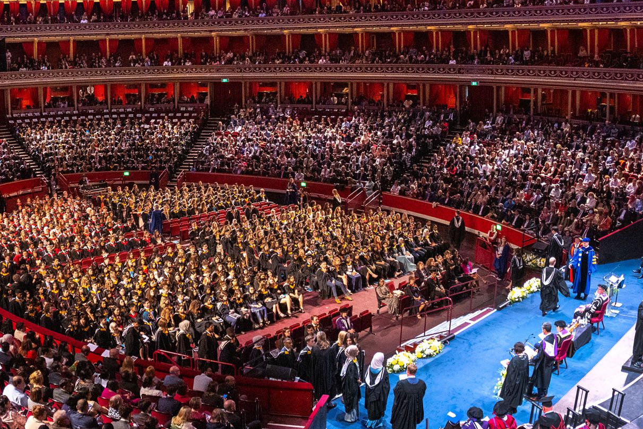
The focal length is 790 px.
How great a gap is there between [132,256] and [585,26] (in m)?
21.9

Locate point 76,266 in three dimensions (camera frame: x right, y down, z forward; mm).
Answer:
(-6058, 1253, 19302)

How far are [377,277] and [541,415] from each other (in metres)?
8.15

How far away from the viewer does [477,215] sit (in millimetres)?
23952

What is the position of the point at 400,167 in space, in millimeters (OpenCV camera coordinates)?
(2753, -1791, 29267)

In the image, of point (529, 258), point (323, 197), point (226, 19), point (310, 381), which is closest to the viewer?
point (310, 381)

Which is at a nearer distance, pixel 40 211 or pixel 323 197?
pixel 40 211

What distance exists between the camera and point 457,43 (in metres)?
36.9

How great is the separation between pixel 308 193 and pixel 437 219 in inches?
221

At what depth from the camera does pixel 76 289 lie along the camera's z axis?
16759mm

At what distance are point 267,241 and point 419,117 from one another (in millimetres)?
14299

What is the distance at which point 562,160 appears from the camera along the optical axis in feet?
84.3

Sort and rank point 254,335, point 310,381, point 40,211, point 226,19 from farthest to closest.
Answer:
point 226,19 → point 40,211 → point 254,335 → point 310,381

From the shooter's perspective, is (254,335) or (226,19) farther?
(226,19)

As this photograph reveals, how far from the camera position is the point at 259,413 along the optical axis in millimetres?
12277

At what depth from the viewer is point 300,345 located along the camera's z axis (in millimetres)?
14815

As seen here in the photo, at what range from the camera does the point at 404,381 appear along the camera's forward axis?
12.2 m

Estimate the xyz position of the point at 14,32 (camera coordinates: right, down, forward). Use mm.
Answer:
(-15431, -9038, 37468)

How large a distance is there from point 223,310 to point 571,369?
6362 mm

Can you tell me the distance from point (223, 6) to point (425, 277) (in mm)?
26501

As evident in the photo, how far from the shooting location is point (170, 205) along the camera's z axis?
997 inches

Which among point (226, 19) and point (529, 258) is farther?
point (226, 19)

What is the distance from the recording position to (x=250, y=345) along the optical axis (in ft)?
48.5
